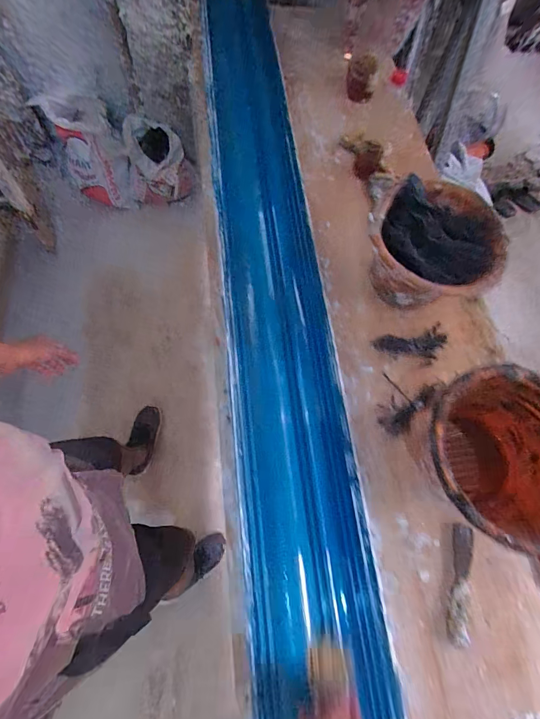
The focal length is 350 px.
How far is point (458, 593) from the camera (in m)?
0.548
